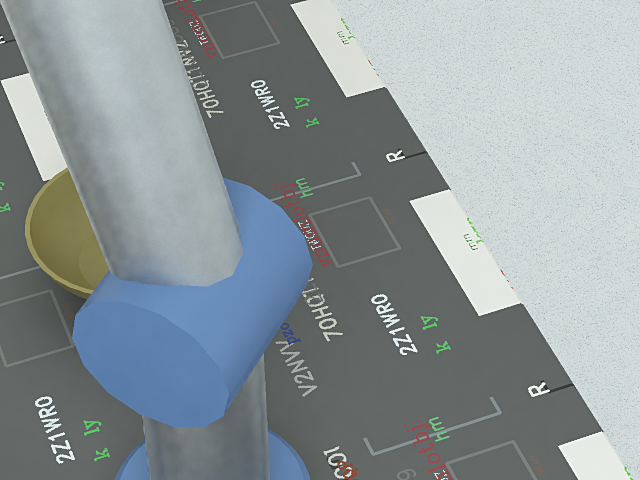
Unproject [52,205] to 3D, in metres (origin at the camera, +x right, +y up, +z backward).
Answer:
(-0.166, 0.021, -1.200)

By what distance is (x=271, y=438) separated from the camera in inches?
41.81

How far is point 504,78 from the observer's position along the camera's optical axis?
8.964 feet

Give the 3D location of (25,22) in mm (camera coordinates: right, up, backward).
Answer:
(-121, 89, -793)

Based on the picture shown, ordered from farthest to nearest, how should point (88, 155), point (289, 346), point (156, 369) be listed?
point (289, 346) → point (156, 369) → point (88, 155)

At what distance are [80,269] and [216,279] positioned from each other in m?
0.323

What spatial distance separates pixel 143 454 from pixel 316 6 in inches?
17.08

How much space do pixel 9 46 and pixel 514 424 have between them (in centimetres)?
46.9

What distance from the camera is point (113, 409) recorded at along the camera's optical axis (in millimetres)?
1122

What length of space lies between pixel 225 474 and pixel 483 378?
0.216 metres

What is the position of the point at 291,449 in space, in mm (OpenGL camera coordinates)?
(-16, -115, -1059)

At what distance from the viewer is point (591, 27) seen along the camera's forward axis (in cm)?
280.6

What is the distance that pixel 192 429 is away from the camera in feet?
3.110

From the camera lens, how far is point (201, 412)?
0.906m

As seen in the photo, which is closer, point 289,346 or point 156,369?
point 156,369

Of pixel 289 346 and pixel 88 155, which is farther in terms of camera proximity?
pixel 289 346

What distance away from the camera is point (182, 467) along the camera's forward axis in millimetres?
973

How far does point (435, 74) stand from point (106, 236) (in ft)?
6.241

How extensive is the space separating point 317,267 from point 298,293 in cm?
25.6

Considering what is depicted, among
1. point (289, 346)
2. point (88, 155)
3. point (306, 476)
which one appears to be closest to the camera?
point (88, 155)

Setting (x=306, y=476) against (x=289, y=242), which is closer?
(x=289, y=242)

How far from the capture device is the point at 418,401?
3.686 feet

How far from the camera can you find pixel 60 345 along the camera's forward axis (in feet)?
3.793
